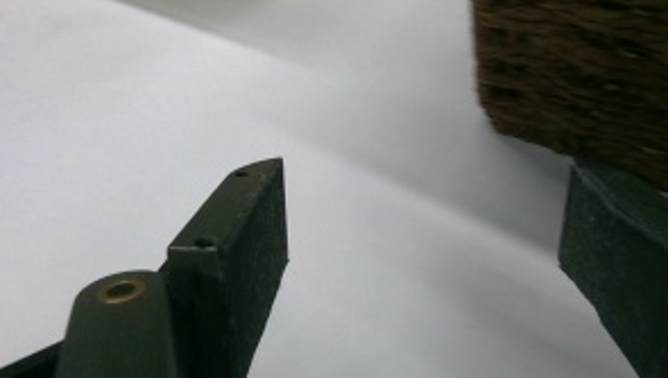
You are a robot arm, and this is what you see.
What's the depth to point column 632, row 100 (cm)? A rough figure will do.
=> 12 cm
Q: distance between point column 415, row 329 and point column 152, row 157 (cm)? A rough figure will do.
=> 12 cm
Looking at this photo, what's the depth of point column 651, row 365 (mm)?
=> 69 mm
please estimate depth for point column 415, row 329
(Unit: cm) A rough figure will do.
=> 13 cm
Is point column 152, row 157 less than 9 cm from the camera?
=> no
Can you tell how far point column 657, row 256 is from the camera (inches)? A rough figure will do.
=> 3 in
